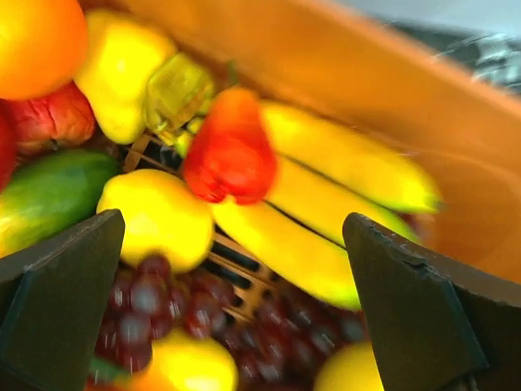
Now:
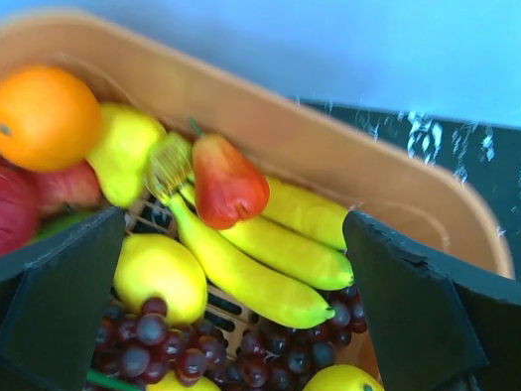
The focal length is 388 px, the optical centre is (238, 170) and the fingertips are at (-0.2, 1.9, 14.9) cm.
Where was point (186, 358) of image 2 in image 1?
[192, 315]
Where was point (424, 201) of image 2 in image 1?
[502, 155]
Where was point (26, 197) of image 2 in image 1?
out of view
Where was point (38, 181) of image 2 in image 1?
[10, 110]
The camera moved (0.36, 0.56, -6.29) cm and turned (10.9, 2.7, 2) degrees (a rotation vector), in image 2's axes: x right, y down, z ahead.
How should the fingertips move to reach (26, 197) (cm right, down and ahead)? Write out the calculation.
In image 1: out of view, so can't triangulate
Depth ≈ 27.1 cm
Right of the camera ≈ -15.0 cm
Down from the camera ≈ 2.0 cm
From the fingertips = (right, down, depth) - fingertips = (-15.0, 2.0, 27.1) - (-0.2, 1.9, 14.9) = (-14.8, 0.1, 12.2) cm
Would the fingertips close on that exact spot? no
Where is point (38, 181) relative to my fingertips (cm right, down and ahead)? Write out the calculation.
In image 1: (10, 110)
Lens distortion: small
With the camera's turn undone = (10, 110) rotated by (-10.9, -2.7, -2) degrees = (-14, 192)
Parallax in x = -14 - 38 = -52 px
Pixels from centre = -14 - 238 = -252 px
Depth = (focal length × move right - pixels from centre × move ahead) / parallax = (388 × 0.36 - (-252) × (-6.29)) / (-52) = (139.68 - 1585.08) / (-52) = -1445.4 / (-52) = 27.8 cm
Right of the camera = (x - centre x) × depth / focal length = (38 - 238) × 27.8 / 388 = -14.3 cm
Down from the camera = (y - centre y) × depth / focal length = (181 - 170) × 27.8 / 388 = 0.8 cm
From the fingertips = (right, down, depth) - fingertips = (-14.3, 0.8, 27.8) - (-0.2, 1.9, 14.9) = (-14.1, -1.1, 12.9) cm
Would the fingertips close on that exact spot? no
